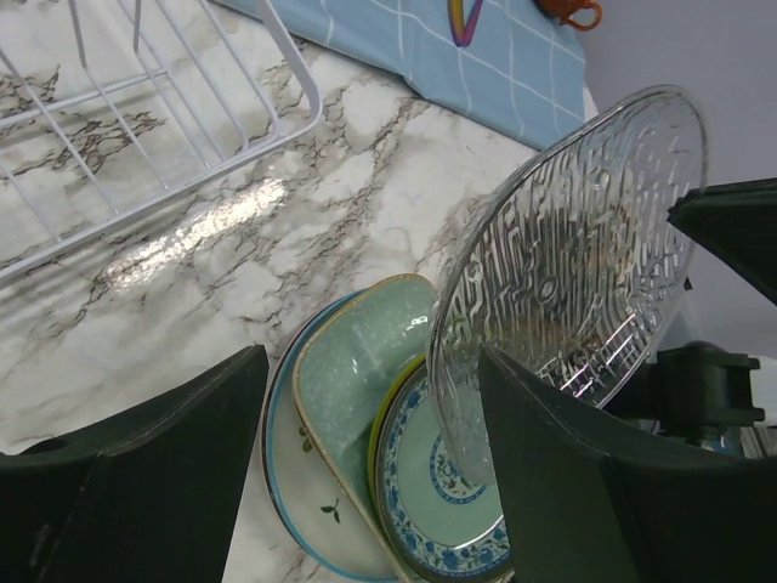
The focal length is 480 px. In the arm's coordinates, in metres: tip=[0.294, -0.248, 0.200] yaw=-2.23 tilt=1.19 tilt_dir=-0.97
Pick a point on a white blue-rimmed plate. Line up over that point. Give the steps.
White blue-rimmed plate: pixel (317, 513)
Where the gripper would land: (200, 378)
Offset right in the picture ≈ 0.076 m
Offset up in the picture ≈ -0.084 m
Picture right, in the arm's axes = (cos(yaw), sin(yaw)) = (cos(-2.23), sin(-2.23)) = (-0.612, -0.790)
Picture up, in the arm's axes = (-sin(yaw), cos(yaw)) = (0.790, -0.612)
Move = offset right · picture right + offset up · picture up = 0.076 · (-0.612, -0.790) + (-0.084) · (0.790, -0.612) = (-0.113, -0.009) m
New position = tip + move = (0.294, -0.248) + (-0.113, -0.009) = (0.181, -0.257) m
Distance to move = √((-0.113)² + (-0.009)²) = 0.113 m
Lined up to begin with (within 0.02 m)? 0.113 ≥ 0.02, so no
